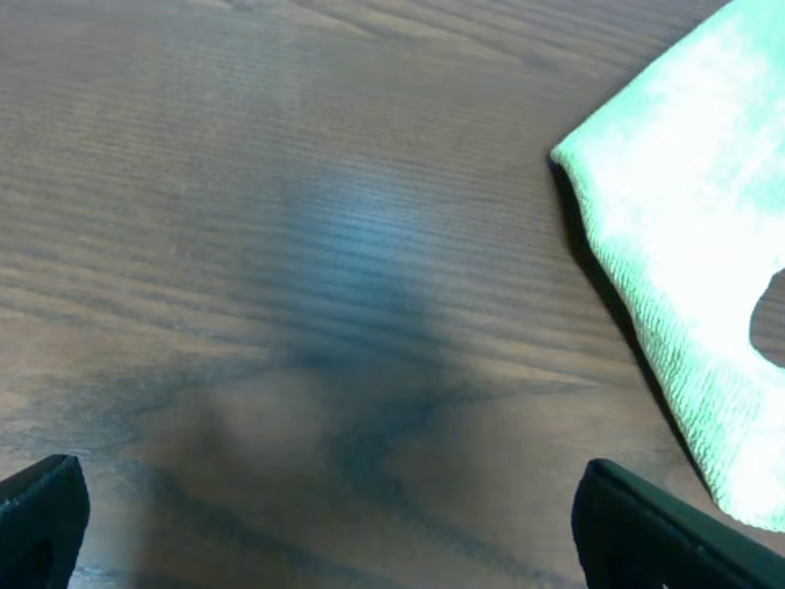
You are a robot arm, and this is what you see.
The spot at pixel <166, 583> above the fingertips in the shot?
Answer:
No.
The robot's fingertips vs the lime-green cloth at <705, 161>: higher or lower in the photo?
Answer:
Lower.
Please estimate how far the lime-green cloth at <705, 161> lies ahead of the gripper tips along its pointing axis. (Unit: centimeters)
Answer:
19.9 centimeters.
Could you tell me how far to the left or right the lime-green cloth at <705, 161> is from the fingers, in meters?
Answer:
0.192 meters right.
